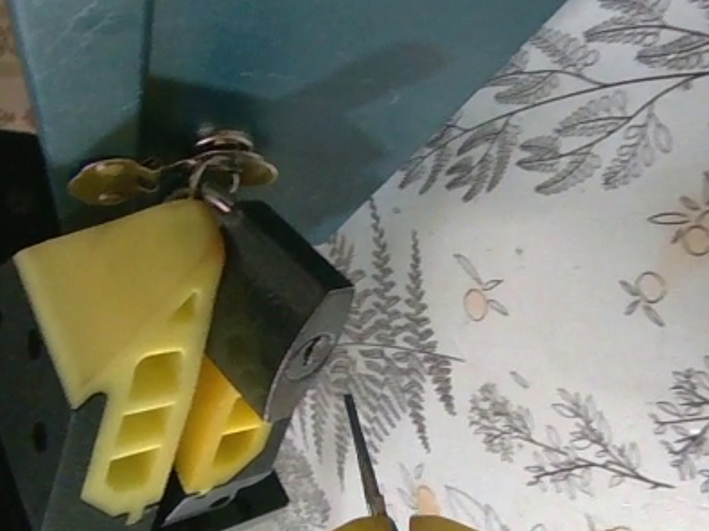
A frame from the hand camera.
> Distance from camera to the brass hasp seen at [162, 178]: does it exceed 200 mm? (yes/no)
no
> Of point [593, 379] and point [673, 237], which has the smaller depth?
point [673, 237]
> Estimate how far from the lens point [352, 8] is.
91 mm
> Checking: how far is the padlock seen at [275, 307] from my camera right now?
122 mm
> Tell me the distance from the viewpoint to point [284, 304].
121 mm
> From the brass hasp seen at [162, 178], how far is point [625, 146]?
84 mm
